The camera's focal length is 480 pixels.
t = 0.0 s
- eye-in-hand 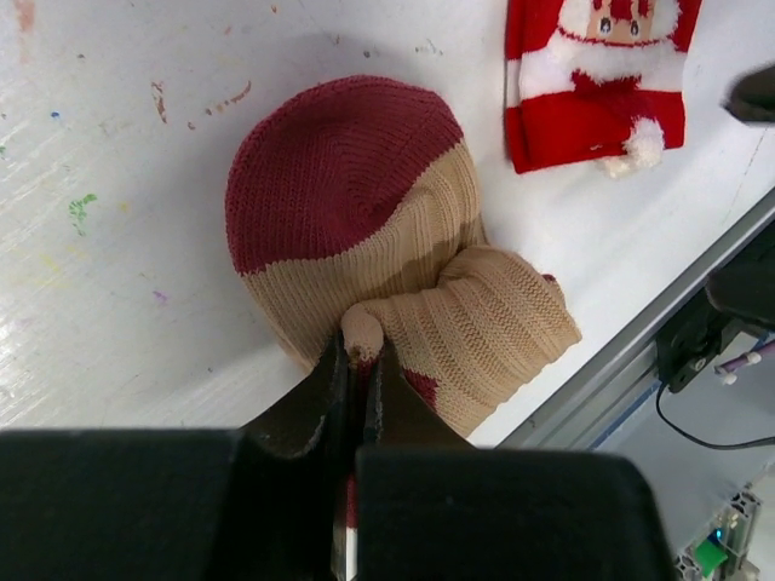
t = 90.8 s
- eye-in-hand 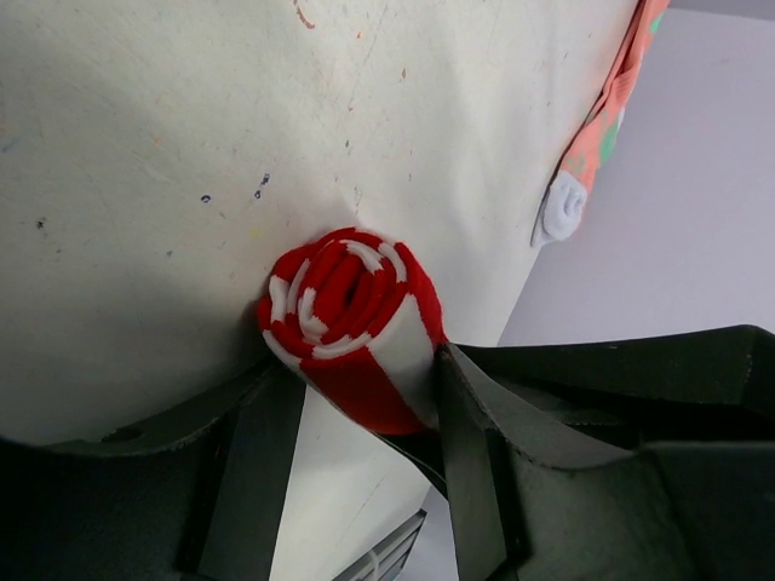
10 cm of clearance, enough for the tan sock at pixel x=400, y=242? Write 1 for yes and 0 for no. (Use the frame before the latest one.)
1
